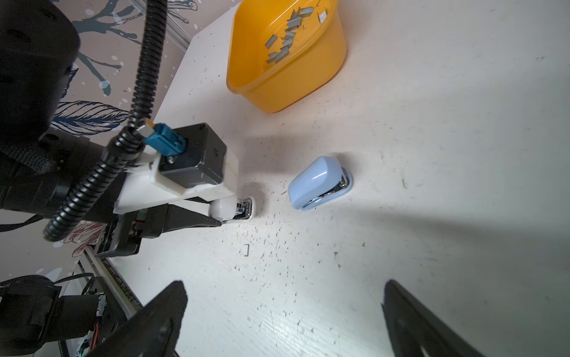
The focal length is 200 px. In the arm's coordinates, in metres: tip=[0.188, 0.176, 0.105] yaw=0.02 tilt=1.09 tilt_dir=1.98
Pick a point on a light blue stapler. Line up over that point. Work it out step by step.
Light blue stapler: at (319, 182)
Where the gripper would land: (350, 290)
Offset right in the image ≈ -0.001 m
Offset up in the image ≈ 0.077 m
Image right, in the arm's axes = (cos(yaw), sin(yaw)) = (cos(0.02), sin(0.02)) = (1.000, 0.020)
Image up, in the arm's axes = (-sin(yaw), cos(yaw)) = (-0.020, 1.000)
Move = offset right × image right + offset up × image up = -0.001 × (1.000, 0.020) + 0.077 × (-0.020, 1.000) = (-0.003, 0.077) m
Goal = tip + move = (0.188, 0.176) + (-0.003, 0.077) = (0.185, 0.253) m
Distance to move = √((-0.003)² + 0.077²) = 0.077 m
Lined up to begin with (within 0.02 m)? 0.077 ≥ 0.02, so no
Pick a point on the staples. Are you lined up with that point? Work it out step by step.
Staples: at (285, 40)
Where the gripper would land: (350, 290)
Offset right in the image ≈ -0.046 m
Offset up in the image ≈ 0.346 m
Image right, in the arm's axes = (cos(yaw), sin(yaw)) = (cos(0.02), sin(0.02)) = (1.000, 0.020)
Image up, in the arm's axes = (-sin(yaw), cos(yaw)) = (-0.020, 1.000)
Move = offset right × image right + offset up × image up = -0.046 × (1.000, 0.020) + 0.346 × (-0.020, 1.000) = (-0.053, 0.345) m
Goal = tip + move = (0.188, 0.176) + (-0.053, 0.345) = (0.135, 0.521) m
Distance to move = √((-0.053)² + 0.345²) = 0.349 m
Lined up (within 0.02 m)? 0.349 ≥ 0.02, so no
